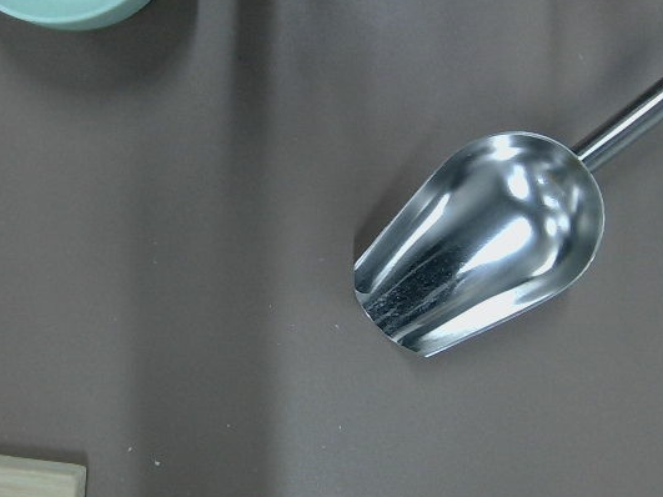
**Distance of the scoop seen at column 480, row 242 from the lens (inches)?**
13.2 in

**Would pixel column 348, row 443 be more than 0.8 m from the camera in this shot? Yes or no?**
no

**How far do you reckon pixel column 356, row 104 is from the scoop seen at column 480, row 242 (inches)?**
4.5 in

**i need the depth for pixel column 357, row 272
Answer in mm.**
349 mm

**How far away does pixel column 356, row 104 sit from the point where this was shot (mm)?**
361 mm

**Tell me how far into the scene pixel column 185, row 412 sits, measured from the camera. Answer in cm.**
36.5 cm

